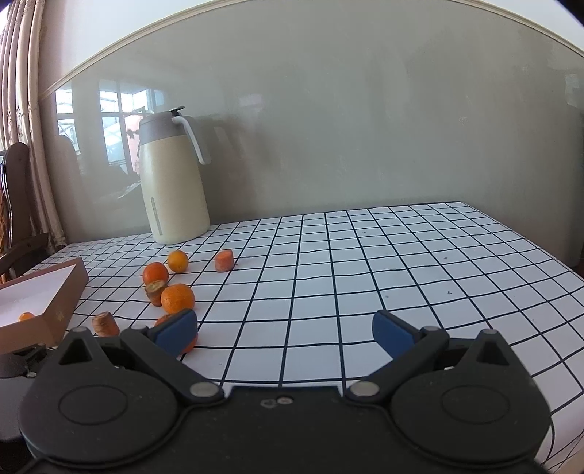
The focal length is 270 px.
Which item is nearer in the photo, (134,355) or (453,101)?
(134,355)

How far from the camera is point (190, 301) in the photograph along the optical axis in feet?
0.934

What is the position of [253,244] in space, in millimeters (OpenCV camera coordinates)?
(-58, -7, 469)

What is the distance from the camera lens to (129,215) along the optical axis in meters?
0.672

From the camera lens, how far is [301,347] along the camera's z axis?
22.3 cm

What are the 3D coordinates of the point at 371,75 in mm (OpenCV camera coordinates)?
(186, -383, 492)

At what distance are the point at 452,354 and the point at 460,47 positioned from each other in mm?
731

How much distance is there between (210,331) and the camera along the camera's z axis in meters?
0.258

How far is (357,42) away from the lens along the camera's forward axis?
46.4cm

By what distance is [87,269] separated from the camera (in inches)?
18.29

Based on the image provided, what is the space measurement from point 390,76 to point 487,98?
274 mm

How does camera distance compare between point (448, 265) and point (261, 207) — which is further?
point (261, 207)

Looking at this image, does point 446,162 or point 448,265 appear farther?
point 446,162

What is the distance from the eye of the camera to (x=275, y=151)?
57.9 centimetres

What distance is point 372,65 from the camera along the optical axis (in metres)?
0.482

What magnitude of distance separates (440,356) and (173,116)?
56.5cm

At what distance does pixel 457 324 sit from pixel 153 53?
0.811 meters

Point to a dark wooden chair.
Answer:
(14,204)
